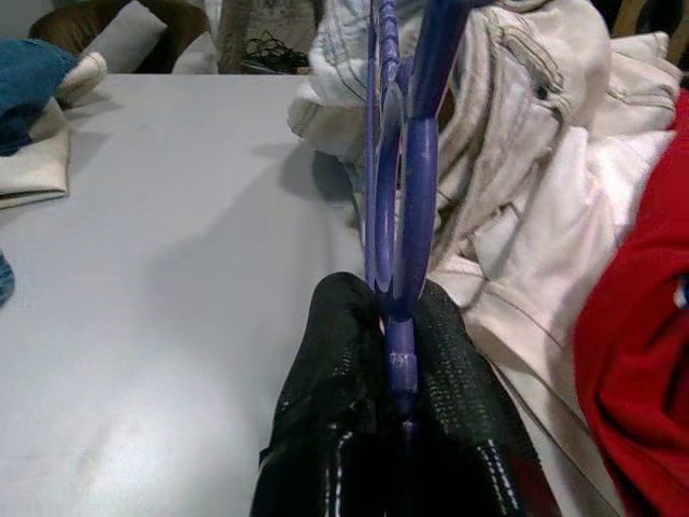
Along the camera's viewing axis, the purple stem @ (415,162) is 5.7 centimetres out.
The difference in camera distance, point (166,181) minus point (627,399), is 20.0 centimetres.
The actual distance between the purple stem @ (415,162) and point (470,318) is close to 15.7 centimetres.
